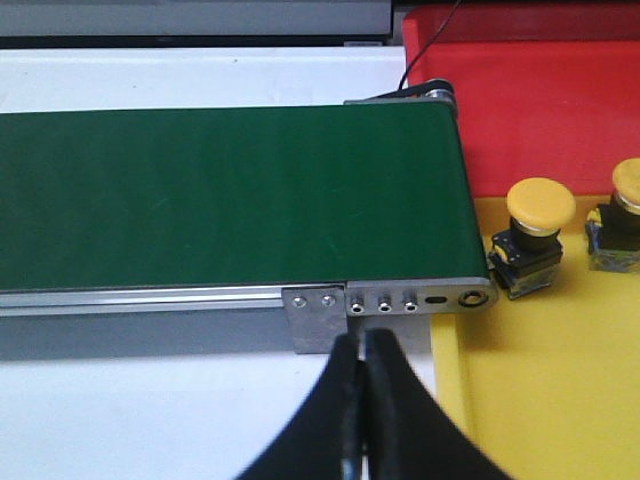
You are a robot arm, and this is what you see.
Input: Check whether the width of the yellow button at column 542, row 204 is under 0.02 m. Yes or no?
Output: No
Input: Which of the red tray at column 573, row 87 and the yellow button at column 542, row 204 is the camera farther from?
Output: The red tray
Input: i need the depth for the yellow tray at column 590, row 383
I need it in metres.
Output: 0.326 m
